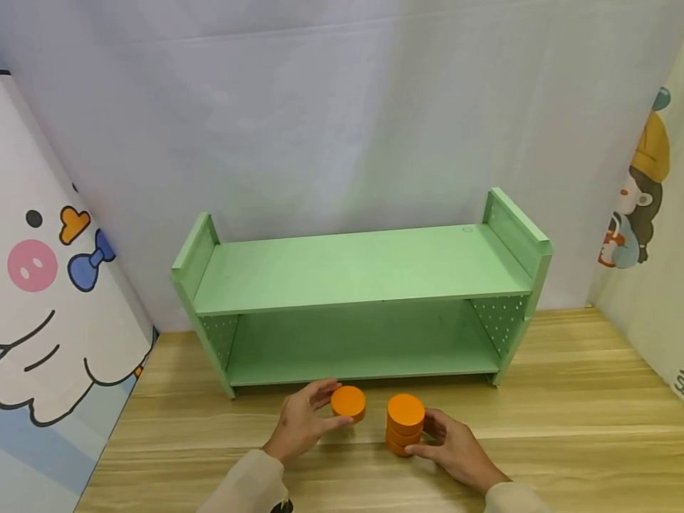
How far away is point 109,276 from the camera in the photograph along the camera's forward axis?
0.689 metres

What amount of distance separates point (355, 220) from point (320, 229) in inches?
2.69

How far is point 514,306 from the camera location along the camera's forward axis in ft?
2.020

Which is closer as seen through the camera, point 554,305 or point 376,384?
point 376,384

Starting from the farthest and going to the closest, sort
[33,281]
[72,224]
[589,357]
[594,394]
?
[589,357] > [594,394] > [72,224] > [33,281]

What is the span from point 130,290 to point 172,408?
287 millimetres

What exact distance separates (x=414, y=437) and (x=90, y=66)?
77.8 cm

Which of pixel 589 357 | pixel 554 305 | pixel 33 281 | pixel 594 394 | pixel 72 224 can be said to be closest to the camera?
pixel 33 281

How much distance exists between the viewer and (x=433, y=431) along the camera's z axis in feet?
1.945

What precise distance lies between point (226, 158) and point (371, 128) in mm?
254

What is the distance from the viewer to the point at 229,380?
640mm

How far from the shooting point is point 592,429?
615 millimetres

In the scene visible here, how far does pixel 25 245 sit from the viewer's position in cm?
49.5

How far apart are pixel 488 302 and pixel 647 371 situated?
12.02 inches

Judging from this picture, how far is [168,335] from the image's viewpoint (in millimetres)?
837

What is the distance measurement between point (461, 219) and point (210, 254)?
0.480 metres

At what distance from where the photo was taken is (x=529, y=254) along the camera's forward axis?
1.909ft

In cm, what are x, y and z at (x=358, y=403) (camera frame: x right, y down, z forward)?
(2.3, 24.7, 55.3)

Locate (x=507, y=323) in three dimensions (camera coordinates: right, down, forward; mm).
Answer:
(281, 126, 643)

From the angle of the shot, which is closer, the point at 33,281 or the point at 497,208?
the point at 33,281

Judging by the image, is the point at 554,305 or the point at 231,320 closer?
the point at 231,320

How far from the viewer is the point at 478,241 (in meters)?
0.628

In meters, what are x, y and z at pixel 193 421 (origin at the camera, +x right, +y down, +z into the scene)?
(-0.273, 0.334, 0.645)
